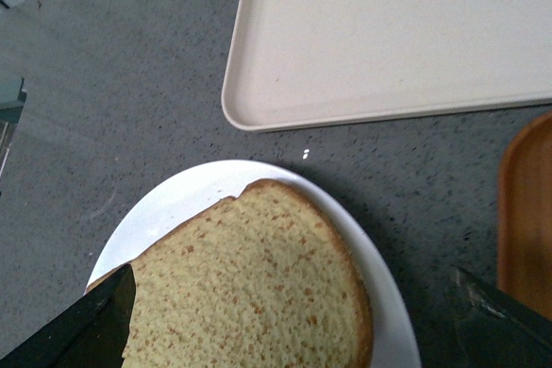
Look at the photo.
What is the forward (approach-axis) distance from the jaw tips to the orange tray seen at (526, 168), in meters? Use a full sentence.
The forward distance from the fingertips along the gripper's pointing direction to the orange tray seen at (526, 168) is 0.059 m.
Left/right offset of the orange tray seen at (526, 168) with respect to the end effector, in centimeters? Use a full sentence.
The side offset from the fingertips to the orange tray seen at (526, 168) works out to 10.3 cm right.
